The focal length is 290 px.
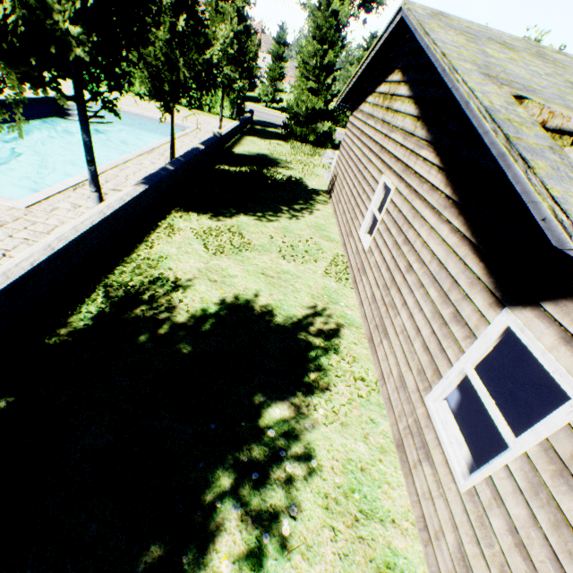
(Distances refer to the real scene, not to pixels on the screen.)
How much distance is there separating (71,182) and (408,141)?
910 centimetres

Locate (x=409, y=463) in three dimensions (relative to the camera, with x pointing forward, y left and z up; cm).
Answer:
(375, -161, -232)

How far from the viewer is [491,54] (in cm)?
460

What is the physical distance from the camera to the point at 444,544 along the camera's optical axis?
295cm

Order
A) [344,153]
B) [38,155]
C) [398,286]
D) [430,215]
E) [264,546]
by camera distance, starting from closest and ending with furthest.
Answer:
[264,546], [430,215], [398,286], [344,153], [38,155]

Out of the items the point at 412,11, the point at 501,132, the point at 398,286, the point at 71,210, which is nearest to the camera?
the point at 501,132

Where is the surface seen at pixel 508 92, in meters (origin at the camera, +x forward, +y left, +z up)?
(3.29, -2.55, 2.23)

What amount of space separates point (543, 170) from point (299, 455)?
12.8ft

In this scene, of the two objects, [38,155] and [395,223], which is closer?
[395,223]

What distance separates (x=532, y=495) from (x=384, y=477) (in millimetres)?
1882

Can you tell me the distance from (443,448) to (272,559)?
7.02 ft

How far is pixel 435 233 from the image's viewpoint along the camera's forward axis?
425 cm

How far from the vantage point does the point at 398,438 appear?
13.4 ft

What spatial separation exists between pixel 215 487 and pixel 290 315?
3287mm

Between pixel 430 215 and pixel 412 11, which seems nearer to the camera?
pixel 430 215

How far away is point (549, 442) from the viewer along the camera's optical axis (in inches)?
86.5

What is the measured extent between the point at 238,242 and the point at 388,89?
5.89 m

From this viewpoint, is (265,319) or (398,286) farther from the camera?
(265,319)

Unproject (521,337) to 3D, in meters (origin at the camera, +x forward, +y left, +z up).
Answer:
(2.58, -2.12, -0.46)

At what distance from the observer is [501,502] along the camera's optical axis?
8.07ft

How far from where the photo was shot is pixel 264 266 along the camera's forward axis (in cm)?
722

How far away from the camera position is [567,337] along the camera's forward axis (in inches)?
87.7

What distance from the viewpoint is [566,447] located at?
6.83ft
